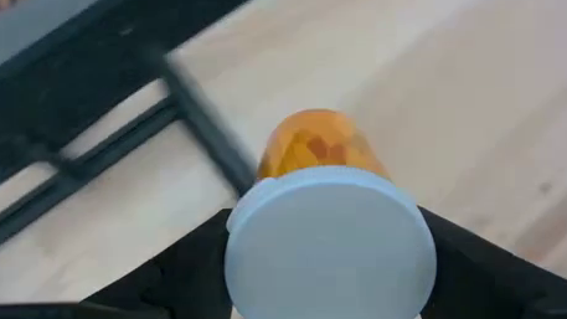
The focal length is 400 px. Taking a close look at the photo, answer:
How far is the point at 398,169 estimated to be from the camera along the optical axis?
10.70 inches

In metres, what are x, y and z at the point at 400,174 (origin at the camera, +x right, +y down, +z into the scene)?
(0.079, 0.010, 0.271)

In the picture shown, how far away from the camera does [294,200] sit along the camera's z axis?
0.078 metres

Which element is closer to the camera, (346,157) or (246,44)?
(346,157)

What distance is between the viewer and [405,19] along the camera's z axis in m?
0.287

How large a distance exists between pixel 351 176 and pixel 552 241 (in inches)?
18.40

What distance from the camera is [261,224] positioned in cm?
8.0

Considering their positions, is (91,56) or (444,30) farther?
(91,56)

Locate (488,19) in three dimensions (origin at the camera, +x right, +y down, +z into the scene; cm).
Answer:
(15.2, -10.4, 29.6)

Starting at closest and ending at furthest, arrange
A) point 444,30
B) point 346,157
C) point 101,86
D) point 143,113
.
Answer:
1. point 346,157
2. point 444,30
3. point 143,113
4. point 101,86

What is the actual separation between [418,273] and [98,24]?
738 millimetres

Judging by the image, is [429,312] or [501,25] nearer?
[429,312]

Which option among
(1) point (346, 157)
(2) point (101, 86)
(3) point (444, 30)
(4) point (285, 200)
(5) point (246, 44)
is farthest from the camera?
(2) point (101, 86)

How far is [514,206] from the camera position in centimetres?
44.0

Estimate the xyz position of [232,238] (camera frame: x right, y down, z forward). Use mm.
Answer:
(-10, 16, 82)

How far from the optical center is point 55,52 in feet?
2.193

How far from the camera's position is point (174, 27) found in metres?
0.696

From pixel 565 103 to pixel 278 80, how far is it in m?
0.385

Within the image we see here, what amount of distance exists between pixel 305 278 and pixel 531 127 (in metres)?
0.468

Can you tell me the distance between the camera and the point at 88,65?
26.44 inches

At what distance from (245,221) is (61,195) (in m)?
0.347

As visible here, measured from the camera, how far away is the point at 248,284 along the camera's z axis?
84mm

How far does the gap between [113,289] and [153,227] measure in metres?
0.342
